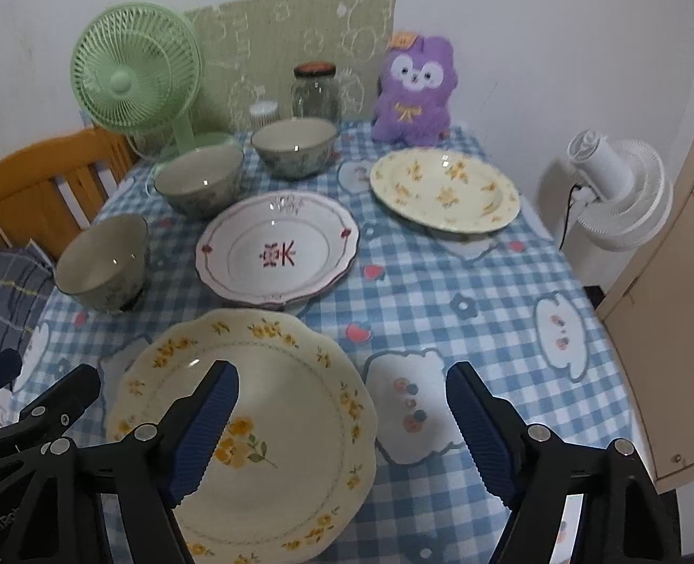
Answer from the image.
Q1. Estimate depth: the point at (x=520, y=364).
A1. ~10.7 inches

Q2. Is the point at (x=316, y=335) less than 5 inches away from where the picture was taken?
A2. No

Q3. Straight-line distance, the point at (x=316, y=335) to the point at (x=384, y=305)?
A3. ~3.5 inches

Q4. Which lies at the greater depth: the point at (x=528, y=381) or the point at (x=543, y=316)?
A4. The point at (x=543, y=316)

Q5. Where along the depth axis is the point at (x=107, y=304), counting from the camera?
A5. ~10.5 inches

Q6. Guess how far the point at (x=432, y=140) is from the lens.
A6. ~20.5 inches

Q7. If I drew a straight line from the point at (x=107, y=304) to the point at (x=432, y=140), how long would it be?
A7. ~21.3 inches

